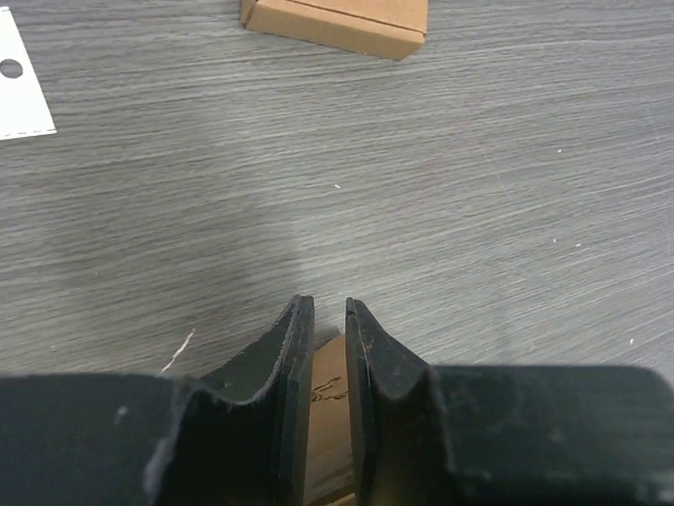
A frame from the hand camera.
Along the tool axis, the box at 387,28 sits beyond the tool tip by 12.0cm.
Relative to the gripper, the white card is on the left.
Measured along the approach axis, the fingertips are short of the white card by 7.1cm.
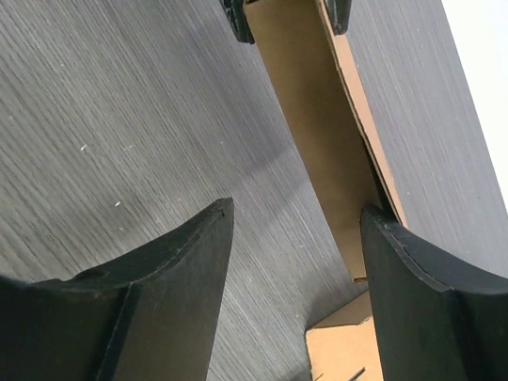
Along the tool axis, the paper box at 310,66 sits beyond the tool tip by 2.0cm.
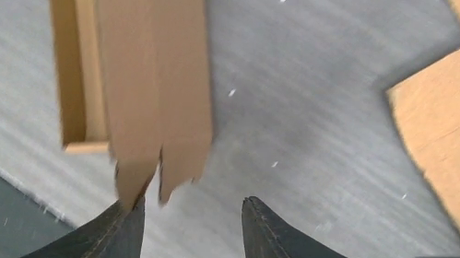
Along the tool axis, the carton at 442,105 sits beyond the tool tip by 6.3cm.
